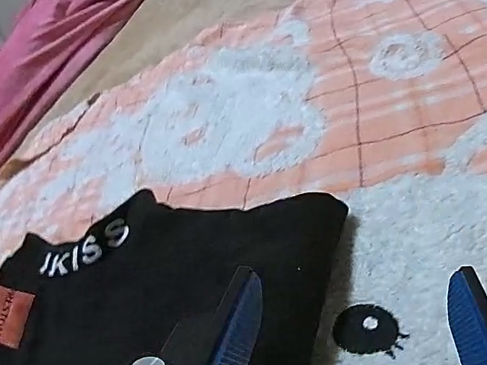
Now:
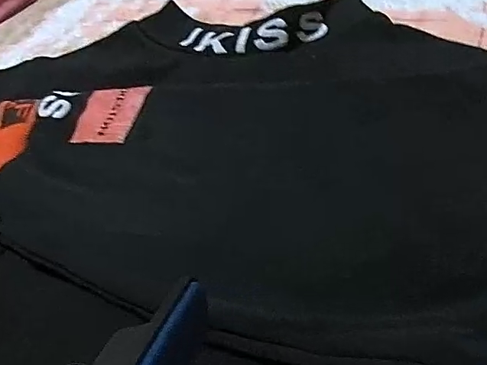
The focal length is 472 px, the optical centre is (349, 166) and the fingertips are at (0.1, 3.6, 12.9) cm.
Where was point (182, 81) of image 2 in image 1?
[49, 297]
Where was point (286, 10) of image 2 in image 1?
[100, 221]
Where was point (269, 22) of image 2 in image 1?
[87, 239]
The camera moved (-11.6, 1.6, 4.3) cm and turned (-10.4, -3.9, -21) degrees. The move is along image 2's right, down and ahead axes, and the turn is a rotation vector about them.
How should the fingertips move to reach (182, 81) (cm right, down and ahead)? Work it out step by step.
Match in image 1: (49, 297)
Lens distortion: too large to triangulate
Estimated depth: about 25.4 cm
Right of the camera: about -9.5 cm
Down from the camera: about -4.9 cm
From the fingertips = (right, down, depth) - fingertips = (-9.5, -4.9, 25.4) - (0.1, 3.6, 12.9) = (-9.6, -8.5, 12.5) cm
Between the fingers? no
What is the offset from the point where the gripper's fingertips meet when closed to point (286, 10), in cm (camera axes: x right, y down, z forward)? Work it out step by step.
Match in image 1: (100, 221)
Lens distortion: too large to triangulate
Estimated depth: about 26.1 cm
Right of the camera: about -3.7 cm
Down from the camera: about -9.1 cm
From the fingertips = (right, down, depth) - fingertips = (-3.7, -9.1, 26.1) - (0.1, 3.6, 12.9) = (-3.8, -12.7, 13.2) cm
Between the fingers? no
